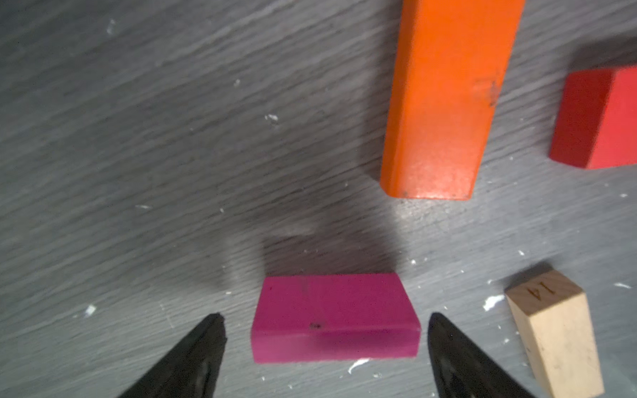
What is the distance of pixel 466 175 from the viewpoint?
0.245 feet

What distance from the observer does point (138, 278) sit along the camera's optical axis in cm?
10.3

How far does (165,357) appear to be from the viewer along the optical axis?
0.232 feet

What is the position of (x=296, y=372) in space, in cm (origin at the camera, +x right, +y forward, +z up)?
(-1.2, 12.9, -8.7)

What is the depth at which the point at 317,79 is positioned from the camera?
0.079m

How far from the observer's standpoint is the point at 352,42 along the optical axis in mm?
75

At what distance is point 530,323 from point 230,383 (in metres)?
0.148

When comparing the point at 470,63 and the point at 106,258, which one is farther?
the point at 106,258

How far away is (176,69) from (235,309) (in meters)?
0.094

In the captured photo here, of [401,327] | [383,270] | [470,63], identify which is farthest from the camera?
[383,270]

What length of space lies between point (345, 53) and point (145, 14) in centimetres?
6.2

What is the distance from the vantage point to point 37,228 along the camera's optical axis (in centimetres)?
9.4

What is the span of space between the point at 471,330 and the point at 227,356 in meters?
0.125

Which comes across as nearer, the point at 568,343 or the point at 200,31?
the point at 200,31

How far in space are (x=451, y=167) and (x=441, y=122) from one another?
14 mm

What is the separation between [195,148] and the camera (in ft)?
0.281

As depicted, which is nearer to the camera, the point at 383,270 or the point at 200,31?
the point at 200,31

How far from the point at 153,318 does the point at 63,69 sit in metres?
0.097

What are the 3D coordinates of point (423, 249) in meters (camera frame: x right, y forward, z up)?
(0.046, 0.105, -0.021)

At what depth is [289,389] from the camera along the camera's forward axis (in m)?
0.134

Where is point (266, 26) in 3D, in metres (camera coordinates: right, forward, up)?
(-0.016, 0.073, 0.050)

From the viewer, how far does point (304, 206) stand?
0.311ft

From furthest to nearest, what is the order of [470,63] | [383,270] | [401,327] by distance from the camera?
[383,270]
[401,327]
[470,63]
